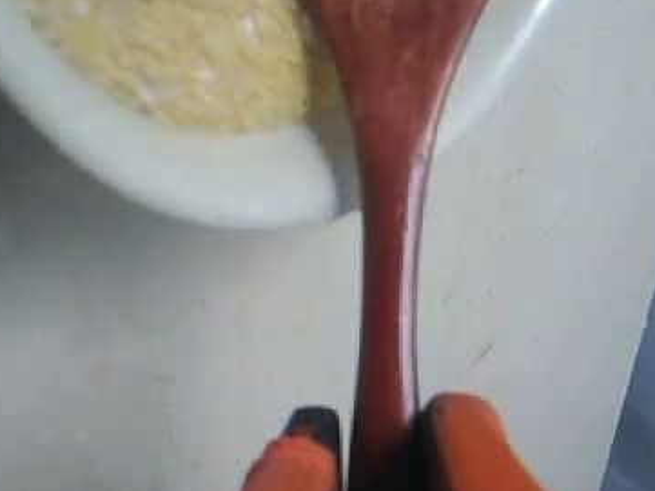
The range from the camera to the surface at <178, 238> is 18.9 centimetres.
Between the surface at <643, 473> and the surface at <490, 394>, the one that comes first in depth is the surface at <490, 394>.
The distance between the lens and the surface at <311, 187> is 12.3 centimetres.
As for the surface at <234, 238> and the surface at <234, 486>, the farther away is the surface at <234, 486>.
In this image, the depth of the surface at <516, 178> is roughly 29.9 centimetres.
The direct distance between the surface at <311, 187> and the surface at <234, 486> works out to 15.0 centimetres.
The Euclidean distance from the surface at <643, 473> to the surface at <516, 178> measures 54.0 centimetres.
